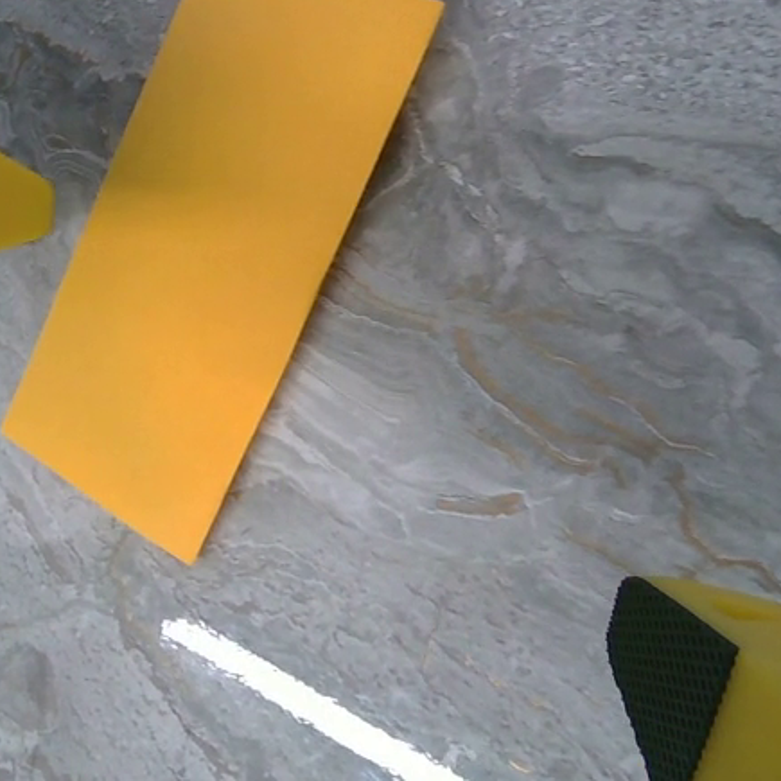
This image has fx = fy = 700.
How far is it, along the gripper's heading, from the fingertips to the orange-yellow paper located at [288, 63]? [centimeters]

18.4

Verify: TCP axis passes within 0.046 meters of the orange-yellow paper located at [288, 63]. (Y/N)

N.

